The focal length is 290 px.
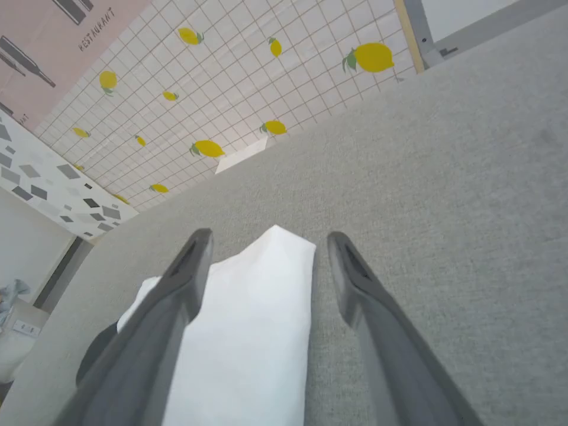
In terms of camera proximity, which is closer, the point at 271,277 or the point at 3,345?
the point at 271,277

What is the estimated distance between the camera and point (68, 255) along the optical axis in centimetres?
183.6

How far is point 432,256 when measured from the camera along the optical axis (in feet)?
0.562

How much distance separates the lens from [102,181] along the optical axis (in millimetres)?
1218

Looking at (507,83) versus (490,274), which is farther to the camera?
(507,83)

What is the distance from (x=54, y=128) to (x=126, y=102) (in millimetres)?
366

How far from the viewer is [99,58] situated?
80.9 cm

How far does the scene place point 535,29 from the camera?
0.847 ft

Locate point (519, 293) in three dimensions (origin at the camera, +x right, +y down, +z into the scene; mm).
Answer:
(107, 36, 137)

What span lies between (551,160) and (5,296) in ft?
5.739

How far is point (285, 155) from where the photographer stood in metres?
0.349

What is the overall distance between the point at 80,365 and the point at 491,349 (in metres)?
0.382

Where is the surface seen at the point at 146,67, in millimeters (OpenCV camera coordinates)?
(-407, -434, 823)

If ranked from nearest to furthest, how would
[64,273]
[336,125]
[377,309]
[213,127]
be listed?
1. [377,309]
2. [336,125]
3. [213,127]
4. [64,273]

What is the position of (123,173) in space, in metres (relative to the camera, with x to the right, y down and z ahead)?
(-0.674, -0.165, 1.167)

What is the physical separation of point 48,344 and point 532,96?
0.622 metres

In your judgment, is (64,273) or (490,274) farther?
(64,273)

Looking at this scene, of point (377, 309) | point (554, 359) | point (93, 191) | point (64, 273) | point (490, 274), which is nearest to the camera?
point (377, 309)

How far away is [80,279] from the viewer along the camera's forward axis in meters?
0.498

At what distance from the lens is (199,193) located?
16.77 inches

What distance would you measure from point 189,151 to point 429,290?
3.346 feet

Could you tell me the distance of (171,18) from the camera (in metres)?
0.720

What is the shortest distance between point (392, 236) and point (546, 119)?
0.119 m
